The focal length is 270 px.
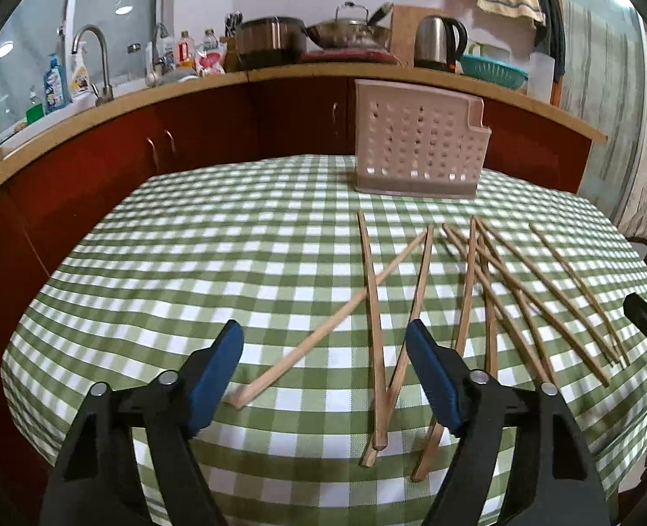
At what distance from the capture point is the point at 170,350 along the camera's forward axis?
6.24 inches

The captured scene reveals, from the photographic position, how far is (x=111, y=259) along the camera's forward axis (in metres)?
0.239

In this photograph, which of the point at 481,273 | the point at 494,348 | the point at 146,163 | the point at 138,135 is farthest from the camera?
the point at 146,163

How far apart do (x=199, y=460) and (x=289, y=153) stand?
34.46 inches

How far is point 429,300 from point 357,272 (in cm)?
6.5

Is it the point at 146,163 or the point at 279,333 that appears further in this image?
the point at 146,163

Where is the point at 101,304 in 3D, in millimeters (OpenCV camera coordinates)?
(-213, 42, 185)

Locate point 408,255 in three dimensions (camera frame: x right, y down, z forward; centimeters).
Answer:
(7.9, -0.7, 23.9)

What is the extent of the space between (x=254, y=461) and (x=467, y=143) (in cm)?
37.8

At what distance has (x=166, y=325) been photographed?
0.571ft

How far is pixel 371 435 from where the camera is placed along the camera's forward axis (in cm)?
12.1

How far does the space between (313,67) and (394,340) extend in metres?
0.752

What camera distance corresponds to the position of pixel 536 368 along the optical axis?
0.425ft

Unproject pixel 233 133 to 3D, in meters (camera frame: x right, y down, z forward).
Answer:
(-0.292, -0.419, 0.754)

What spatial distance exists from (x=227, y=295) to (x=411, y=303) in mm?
144

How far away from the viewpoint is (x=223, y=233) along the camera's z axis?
0.269 metres

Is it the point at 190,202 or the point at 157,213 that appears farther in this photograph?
the point at 190,202

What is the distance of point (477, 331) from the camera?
16.7 cm

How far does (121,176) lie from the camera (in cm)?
44.8

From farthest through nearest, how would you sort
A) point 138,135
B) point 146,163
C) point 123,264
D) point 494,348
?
point 146,163 → point 138,135 → point 123,264 → point 494,348

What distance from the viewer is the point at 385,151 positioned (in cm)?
29.8

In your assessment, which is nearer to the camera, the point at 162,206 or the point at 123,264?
the point at 123,264

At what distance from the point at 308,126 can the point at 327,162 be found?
16.10 inches
